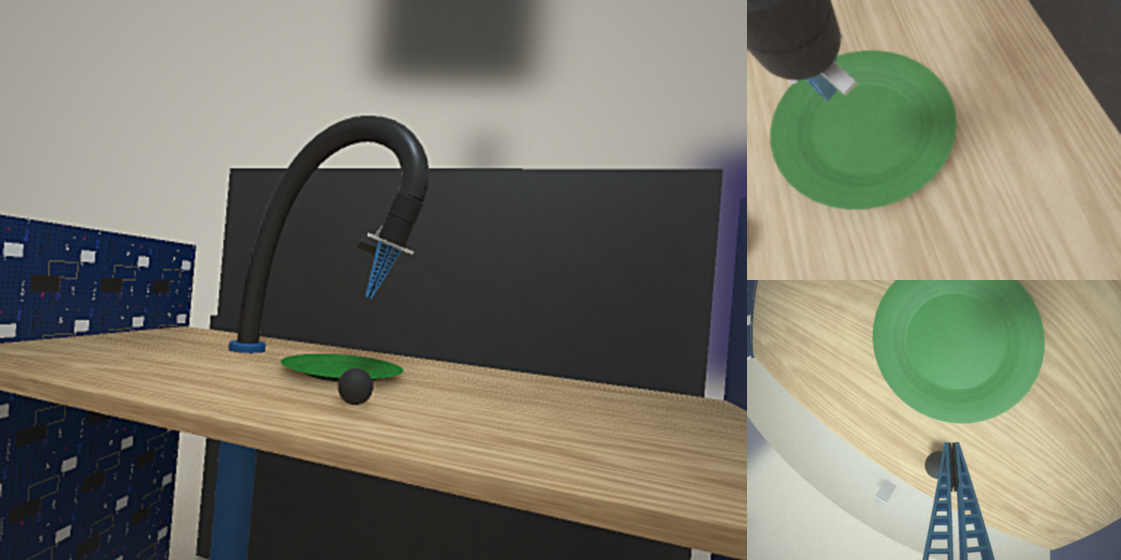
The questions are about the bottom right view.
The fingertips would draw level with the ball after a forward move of 0.095 metres.
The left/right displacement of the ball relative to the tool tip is 0.013 metres to the left.
